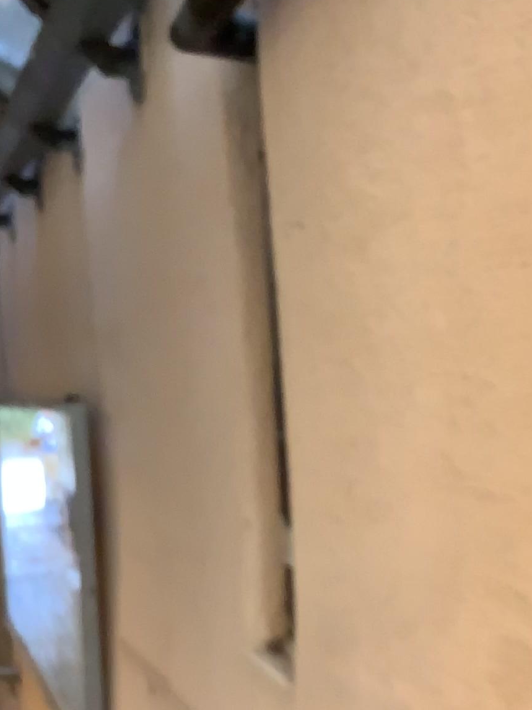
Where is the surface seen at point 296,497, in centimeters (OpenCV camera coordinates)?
(4, 18, 125)

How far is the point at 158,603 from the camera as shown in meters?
1.92

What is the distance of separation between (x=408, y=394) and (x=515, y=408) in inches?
7.0

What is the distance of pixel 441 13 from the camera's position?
88 cm

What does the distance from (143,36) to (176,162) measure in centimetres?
24

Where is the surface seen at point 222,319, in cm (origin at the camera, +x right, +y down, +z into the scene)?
(-6, -5, 150)

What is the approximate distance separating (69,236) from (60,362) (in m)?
0.39

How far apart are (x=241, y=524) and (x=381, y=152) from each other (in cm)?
67

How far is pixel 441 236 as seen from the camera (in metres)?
0.89

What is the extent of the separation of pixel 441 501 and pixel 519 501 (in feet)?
0.42

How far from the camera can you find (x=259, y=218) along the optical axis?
56.8 inches

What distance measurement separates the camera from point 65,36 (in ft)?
5.97

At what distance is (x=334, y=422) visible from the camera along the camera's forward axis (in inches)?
44.3

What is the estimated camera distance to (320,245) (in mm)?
1133

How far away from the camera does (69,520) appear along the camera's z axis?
2508mm

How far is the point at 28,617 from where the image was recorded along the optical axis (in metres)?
3.18

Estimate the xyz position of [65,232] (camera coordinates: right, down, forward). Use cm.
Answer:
(-53, -32, 266)

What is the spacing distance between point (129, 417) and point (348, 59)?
1.21m
